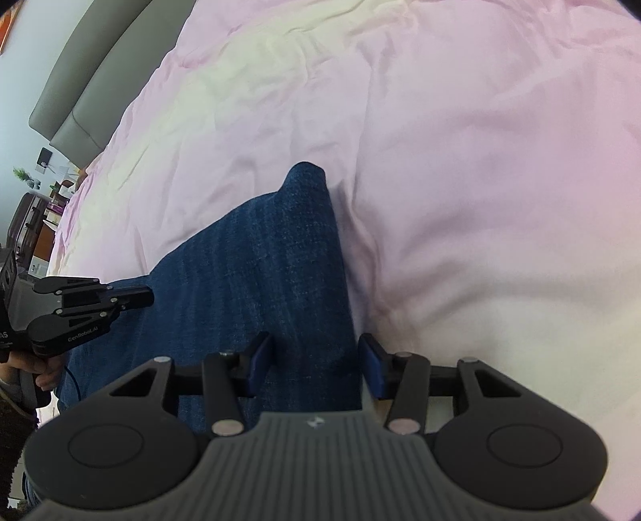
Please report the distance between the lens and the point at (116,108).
85.6 centimeters, roughly.
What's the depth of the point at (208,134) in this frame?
Maybe 30.0 centimeters.
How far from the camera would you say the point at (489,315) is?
Maybe 10.5 centimeters.
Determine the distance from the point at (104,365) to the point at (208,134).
Straight line: 28.0 centimeters.
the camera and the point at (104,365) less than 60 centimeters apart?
Yep.
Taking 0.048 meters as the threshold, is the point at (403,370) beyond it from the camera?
Yep.
